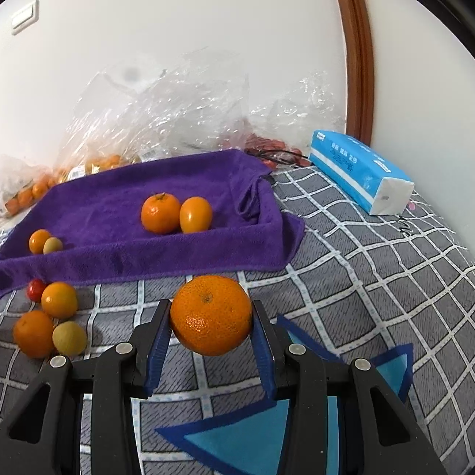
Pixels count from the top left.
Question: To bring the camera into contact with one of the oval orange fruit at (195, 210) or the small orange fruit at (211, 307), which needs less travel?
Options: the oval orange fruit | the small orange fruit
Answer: the small orange fruit

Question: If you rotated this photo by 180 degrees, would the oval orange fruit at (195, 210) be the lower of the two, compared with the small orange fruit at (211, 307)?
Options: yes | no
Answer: yes

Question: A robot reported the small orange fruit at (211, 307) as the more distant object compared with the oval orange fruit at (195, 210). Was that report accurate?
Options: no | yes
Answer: no

